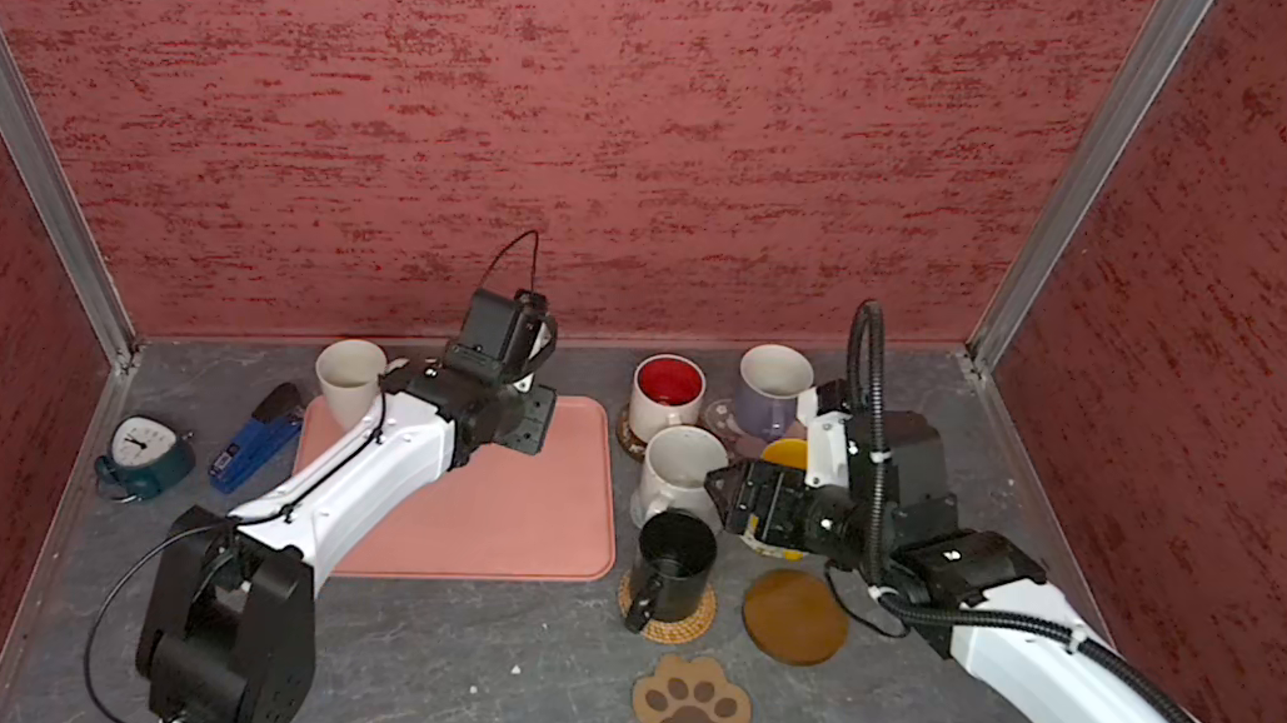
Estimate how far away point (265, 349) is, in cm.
123.9
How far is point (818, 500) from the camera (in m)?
0.734
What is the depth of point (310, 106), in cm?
99.0
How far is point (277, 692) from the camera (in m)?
0.544
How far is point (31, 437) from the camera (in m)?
1.075
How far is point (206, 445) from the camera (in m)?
1.129
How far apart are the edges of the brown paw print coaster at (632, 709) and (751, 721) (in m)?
0.119
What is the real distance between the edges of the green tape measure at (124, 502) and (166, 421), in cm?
10.7
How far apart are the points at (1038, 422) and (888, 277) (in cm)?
26.5
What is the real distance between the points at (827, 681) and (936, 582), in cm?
39.6
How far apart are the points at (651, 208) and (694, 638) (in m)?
0.506
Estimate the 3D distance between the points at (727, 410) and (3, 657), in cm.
89.7
